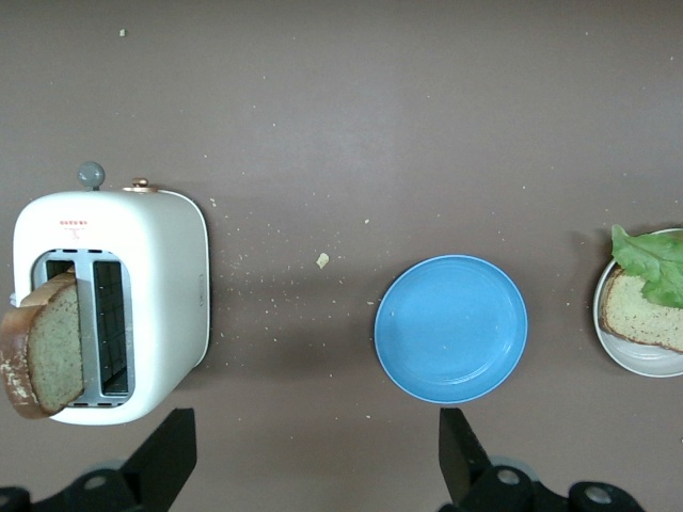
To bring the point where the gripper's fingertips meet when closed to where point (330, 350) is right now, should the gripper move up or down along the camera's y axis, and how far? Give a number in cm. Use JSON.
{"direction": "down", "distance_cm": 5.7}

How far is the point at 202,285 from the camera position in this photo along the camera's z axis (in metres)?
0.494

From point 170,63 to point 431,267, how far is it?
1.330ft

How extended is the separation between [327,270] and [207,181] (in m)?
0.186

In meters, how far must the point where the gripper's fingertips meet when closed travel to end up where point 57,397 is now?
0.298

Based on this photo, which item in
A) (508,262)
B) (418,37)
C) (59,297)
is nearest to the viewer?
(59,297)

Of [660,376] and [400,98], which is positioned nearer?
[400,98]

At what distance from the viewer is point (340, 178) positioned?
0.518 m

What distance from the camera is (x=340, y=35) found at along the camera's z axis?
493 millimetres

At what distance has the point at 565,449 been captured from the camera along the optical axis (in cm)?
58.2

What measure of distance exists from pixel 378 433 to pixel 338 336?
5.94 inches

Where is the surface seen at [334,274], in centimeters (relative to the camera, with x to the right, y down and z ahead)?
(-1.3, 1.8, 53.6)

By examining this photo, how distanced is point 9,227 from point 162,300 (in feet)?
0.962

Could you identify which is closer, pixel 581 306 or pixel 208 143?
pixel 208 143

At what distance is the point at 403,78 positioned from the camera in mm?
502

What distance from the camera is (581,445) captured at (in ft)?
1.909

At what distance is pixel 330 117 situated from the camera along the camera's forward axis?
0.507 meters

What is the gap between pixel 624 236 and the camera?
20.20 inches

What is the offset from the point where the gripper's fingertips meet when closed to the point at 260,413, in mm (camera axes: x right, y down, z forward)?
(-104, 146, 397)

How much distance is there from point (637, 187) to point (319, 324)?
450 millimetres

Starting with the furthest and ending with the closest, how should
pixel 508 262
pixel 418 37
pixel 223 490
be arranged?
pixel 223 490 → pixel 508 262 → pixel 418 37

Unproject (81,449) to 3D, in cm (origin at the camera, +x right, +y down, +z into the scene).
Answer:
(-36.2, 26.0, 56.4)

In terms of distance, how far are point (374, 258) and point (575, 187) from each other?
275 millimetres

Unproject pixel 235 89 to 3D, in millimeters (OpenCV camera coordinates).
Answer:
(-133, -208, 499)

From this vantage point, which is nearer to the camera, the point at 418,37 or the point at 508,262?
the point at 418,37

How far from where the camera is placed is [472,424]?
0.572 m

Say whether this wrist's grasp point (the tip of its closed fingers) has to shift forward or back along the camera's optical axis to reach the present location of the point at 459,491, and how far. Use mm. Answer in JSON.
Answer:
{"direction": "back", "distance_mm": 44}
